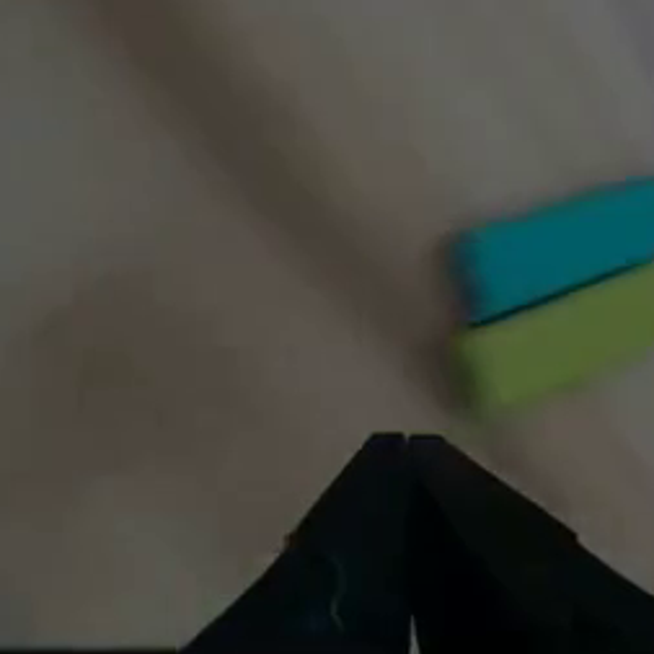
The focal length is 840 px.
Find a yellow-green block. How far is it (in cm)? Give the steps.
Pixel: (575, 337)
Edges: (566, 297), (594, 372)
Apparent size = √((594 − 566)² + (372 − 297)²) = 80 px
True size ≈ 2.4 cm
Depth = focal length × true size / apparent size = 840 × 2.4 / 80 = 25.2 cm
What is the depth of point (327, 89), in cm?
23.3
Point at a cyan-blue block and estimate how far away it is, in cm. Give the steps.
Pixel: (546, 252)
Edges: (554, 204), (581, 285)
Apparent size = √((581 − 554)² + (285 − 204)²) = 85 px
True size ≈ 2.5 cm
Depth = focal length × true size / apparent size = 840 × 2.5 / 85 = 24.7 cm
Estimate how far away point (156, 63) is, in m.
0.218
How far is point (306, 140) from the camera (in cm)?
23.2
